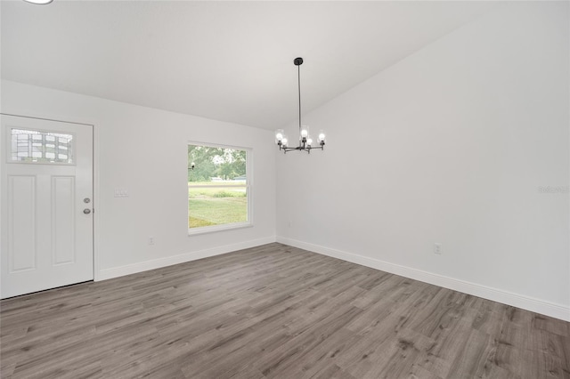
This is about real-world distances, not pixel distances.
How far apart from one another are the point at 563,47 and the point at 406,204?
2.30 m

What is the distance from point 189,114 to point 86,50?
5.66 ft

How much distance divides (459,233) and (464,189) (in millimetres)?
577

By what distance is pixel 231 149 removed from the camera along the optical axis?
16.5ft

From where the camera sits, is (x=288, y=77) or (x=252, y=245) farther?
(x=252, y=245)

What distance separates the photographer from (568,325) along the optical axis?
7.77 feet

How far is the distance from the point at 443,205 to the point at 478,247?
635mm

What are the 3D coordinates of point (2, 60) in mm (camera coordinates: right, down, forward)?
(-2992, -1362, 2516)

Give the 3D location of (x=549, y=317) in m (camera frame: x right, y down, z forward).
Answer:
(2.79, 1.35, 2.51)

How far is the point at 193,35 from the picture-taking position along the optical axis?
2.62 m

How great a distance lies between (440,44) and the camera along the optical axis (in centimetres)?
324

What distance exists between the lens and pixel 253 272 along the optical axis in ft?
12.2

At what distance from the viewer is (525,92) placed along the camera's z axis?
2.68 m

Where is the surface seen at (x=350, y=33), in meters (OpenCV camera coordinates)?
(0.82, -1.95, 2.96)

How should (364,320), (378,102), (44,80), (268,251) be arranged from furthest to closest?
(268,251) → (378,102) → (44,80) → (364,320)

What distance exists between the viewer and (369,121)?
13.1ft

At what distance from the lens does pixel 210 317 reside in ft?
8.13

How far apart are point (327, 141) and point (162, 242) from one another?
347 centimetres

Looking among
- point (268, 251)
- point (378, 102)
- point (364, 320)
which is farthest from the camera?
point (268, 251)

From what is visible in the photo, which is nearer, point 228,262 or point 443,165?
point 443,165

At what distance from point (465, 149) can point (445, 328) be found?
2.16m

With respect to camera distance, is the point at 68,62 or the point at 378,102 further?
the point at 378,102

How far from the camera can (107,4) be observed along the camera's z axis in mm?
2127
